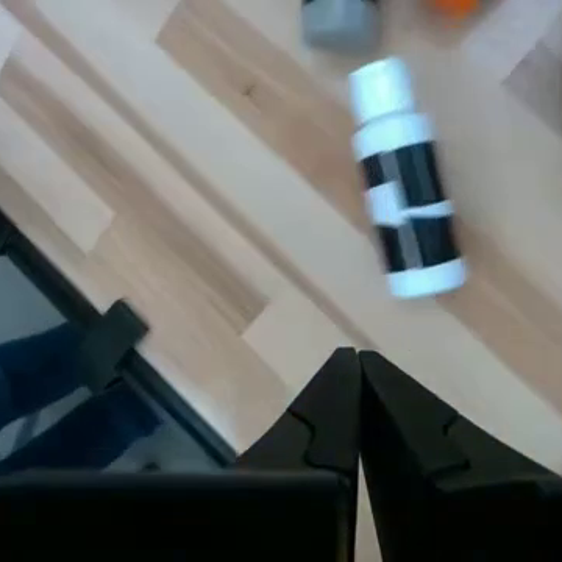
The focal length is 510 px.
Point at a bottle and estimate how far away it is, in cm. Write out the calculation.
Position in the image: (409, 208)
Edges: (371, 62), (432, 293)
Span in pixels = sqrt((432 - 371)^2 + (293 - 62)^2) = 239 px
Actual span: about 9.8 cm
Depth = focal length * actual span / span in pixels = 510 * 9.8 / 239 = 20.9 cm
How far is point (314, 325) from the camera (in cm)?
26.3
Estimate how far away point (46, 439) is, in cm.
100.9
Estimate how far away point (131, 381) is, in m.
0.301
